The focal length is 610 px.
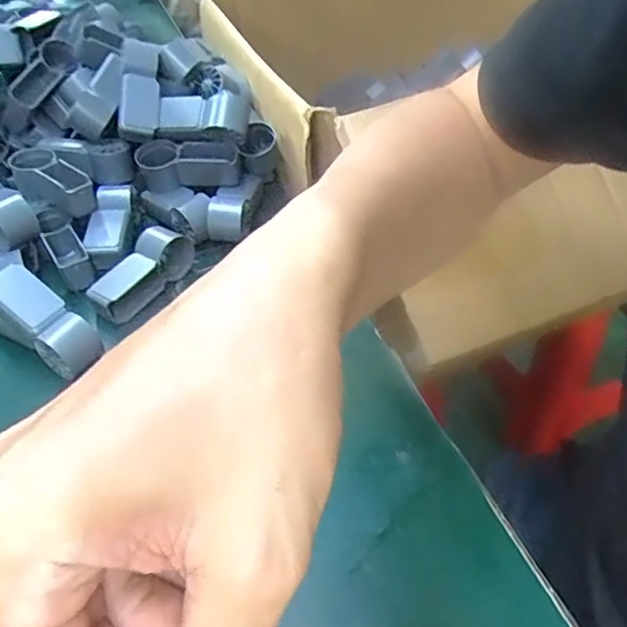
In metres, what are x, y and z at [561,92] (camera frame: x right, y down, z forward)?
(0.116, -0.103, 0.285)

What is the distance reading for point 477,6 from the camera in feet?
3.457

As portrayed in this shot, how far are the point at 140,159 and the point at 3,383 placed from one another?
0.242m

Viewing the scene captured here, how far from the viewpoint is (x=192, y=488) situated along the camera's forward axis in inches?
5.35

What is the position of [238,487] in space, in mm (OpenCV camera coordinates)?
(-17, 39, 138)

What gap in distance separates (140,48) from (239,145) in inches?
5.50

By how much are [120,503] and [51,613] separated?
0.088 ft

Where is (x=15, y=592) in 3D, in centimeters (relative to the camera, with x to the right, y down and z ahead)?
(-6.2, 5.8, 12.6)

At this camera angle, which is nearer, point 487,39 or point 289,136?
point 289,136

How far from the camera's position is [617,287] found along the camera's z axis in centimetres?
53.1

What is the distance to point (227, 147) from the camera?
0.562 metres

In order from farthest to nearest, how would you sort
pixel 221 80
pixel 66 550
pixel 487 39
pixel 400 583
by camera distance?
pixel 487 39, pixel 221 80, pixel 400 583, pixel 66 550

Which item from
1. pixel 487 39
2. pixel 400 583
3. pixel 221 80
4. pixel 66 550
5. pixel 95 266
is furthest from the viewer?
pixel 487 39

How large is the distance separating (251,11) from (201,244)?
1.658 feet

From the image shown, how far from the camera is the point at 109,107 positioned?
0.595 m

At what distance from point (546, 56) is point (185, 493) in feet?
0.833

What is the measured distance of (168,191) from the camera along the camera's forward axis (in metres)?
0.583

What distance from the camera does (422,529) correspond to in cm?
35.0

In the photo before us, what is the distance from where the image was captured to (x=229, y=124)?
0.549m

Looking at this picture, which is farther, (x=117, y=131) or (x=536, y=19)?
(x=117, y=131)

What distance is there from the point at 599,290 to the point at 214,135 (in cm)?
36.8

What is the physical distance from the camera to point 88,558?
13.1 centimetres

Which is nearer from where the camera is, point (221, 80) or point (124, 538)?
point (124, 538)
